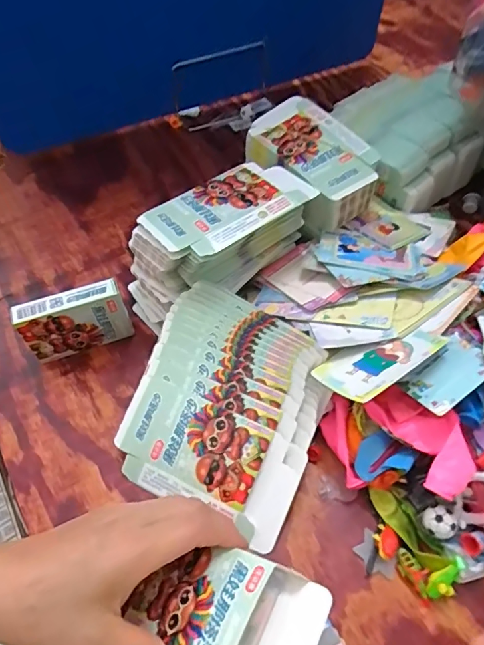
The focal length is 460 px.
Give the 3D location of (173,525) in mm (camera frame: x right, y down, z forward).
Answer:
(-42, 123, 279)

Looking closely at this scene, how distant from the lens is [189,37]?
59.2cm

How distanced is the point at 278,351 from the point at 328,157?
8.36 inches

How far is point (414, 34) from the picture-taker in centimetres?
80.6

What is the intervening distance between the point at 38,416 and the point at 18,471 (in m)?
0.049

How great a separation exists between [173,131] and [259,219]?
13.35 inches

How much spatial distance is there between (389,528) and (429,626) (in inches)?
2.46

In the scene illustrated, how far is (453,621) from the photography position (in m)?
0.306

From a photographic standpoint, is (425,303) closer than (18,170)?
Yes

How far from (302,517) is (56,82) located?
0.488 m

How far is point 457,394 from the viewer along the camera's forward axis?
31.6 centimetres

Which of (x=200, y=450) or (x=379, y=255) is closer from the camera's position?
(x=200, y=450)

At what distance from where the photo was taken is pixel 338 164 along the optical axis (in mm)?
450

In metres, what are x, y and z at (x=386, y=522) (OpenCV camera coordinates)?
(0.106, 0.146, 0.336)

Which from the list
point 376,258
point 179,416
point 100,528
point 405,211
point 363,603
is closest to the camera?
point 100,528

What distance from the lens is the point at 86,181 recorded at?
616 mm

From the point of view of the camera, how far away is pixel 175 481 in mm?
361

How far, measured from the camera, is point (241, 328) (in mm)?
383

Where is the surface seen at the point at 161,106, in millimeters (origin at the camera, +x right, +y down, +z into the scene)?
(-123, -334, 708)

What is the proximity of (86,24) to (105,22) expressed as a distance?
35 mm

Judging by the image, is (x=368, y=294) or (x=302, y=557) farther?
(x=368, y=294)

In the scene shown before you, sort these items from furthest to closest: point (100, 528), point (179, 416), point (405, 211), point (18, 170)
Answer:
point (18, 170) > point (405, 211) > point (179, 416) > point (100, 528)

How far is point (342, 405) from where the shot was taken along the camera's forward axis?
37.4cm
